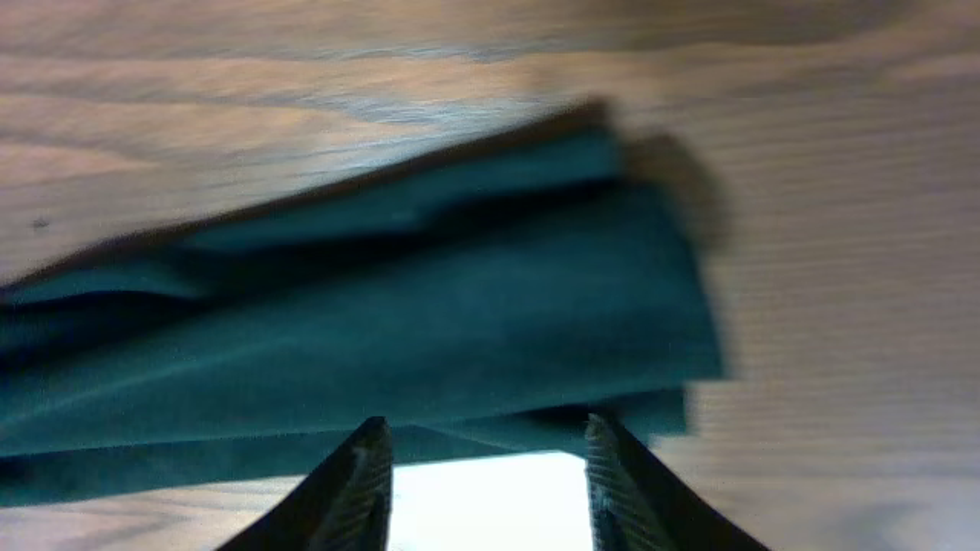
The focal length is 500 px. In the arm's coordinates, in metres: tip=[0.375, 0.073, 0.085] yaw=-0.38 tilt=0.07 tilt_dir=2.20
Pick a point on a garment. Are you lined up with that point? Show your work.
Garment: at (461, 296)
Spot straight below the gripper: (499, 286)
Offset right in the image ≈ -0.013 m
Offset up in the image ≈ -0.004 m
Image right, in the arm's axes = (cos(yaw), sin(yaw)) = (cos(-0.38), sin(-0.38)) = (0.929, -0.371)
Image up, in the arm's axes = (-sin(yaw), cos(yaw)) = (0.371, 0.929)
Move = offset right × image right + offset up × image up = -0.013 × (0.929, -0.371) + (-0.004) × (0.371, 0.929) = (-0.014, 0.001) m
Target = tip + move = (0.375, 0.073) + (-0.014, 0.001) = (0.361, 0.074) m
Distance to move = √((-0.014)² + 0.001²) = 0.014 m
Lined up (within 0.02 m)? 0.014 < 0.02, so yes
